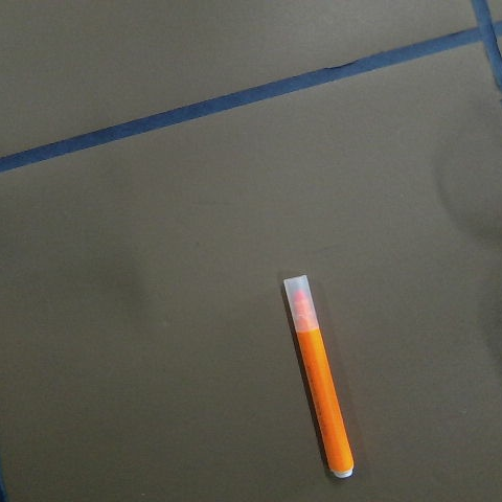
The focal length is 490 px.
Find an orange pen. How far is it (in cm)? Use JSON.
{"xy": [314, 355], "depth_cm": 32.0}
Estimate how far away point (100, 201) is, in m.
0.337
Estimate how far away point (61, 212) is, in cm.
33.8
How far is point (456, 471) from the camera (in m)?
0.318
